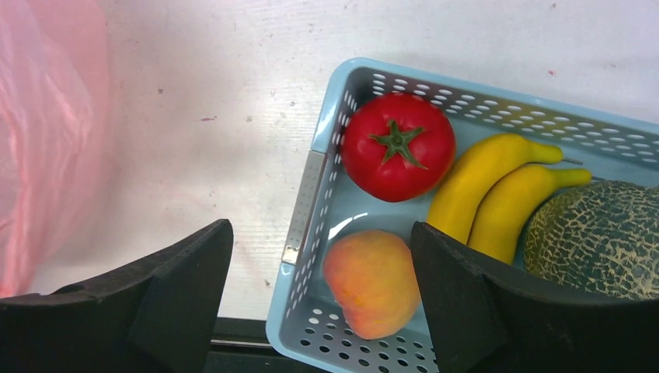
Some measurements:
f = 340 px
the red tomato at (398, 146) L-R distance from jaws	Right by 0.051 metres.
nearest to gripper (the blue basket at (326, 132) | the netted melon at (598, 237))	The blue basket.
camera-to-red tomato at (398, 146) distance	0.227 metres.
